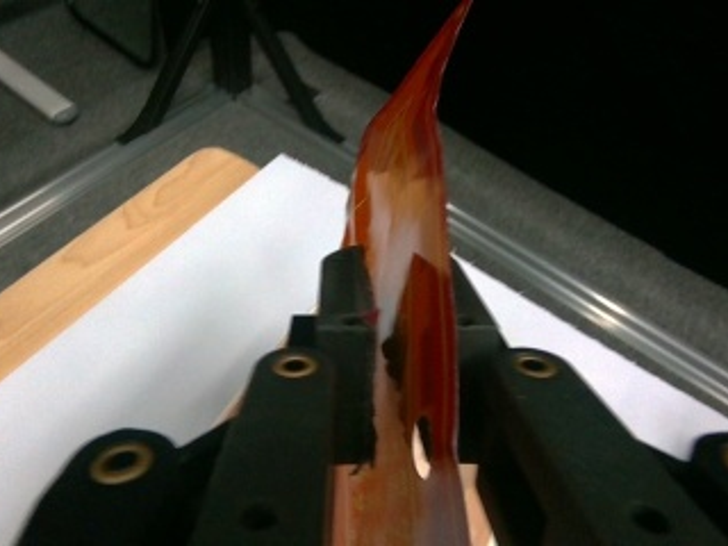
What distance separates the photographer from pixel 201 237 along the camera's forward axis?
36.3 cm

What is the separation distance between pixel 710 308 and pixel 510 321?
114.6 cm

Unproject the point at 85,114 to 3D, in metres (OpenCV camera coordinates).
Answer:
(-0.750, -0.426, 1.286)

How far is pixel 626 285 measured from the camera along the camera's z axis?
1.24 m

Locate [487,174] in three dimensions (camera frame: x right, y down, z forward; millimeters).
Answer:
(341, -274, 1384)

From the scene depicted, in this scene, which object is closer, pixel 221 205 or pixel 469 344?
pixel 469 344

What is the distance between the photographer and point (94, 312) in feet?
1.03

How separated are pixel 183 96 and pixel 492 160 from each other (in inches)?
35.53

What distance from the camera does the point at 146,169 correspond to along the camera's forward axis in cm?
122.0

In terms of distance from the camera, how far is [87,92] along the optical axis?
1.34 meters

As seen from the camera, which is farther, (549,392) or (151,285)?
(151,285)

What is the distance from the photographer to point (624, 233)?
1.34 metres

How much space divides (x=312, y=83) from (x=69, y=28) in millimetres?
791

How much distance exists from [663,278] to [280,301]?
1.23 m

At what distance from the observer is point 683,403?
347 mm

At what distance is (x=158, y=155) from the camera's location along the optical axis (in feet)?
4.11

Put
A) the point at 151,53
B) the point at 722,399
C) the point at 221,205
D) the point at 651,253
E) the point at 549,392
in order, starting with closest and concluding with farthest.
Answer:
1. the point at 549,392
2. the point at 221,205
3. the point at 722,399
4. the point at 651,253
5. the point at 151,53
